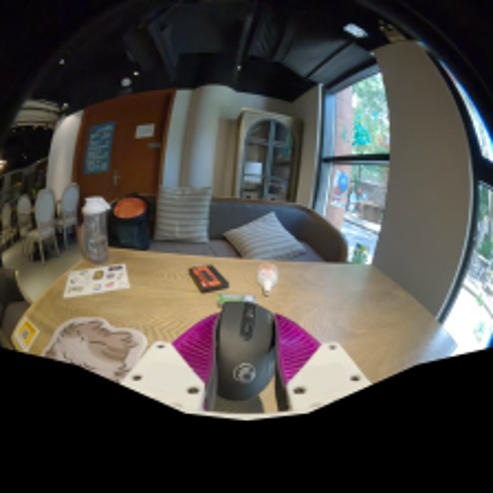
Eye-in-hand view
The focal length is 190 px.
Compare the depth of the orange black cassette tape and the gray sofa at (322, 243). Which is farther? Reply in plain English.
Between the gray sofa at (322, 243) and the orange black cassette tape, the one that lies farther from the camera is the gray sofa.

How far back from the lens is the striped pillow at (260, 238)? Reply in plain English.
The camera sees the striped pillow at (260, 238) at a depth of 53 inches.

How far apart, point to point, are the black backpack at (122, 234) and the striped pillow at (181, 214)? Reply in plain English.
Taking depth into account, the black backpack at (122, 234) and the striped pillow at (181, 214) are 19 inches apart.

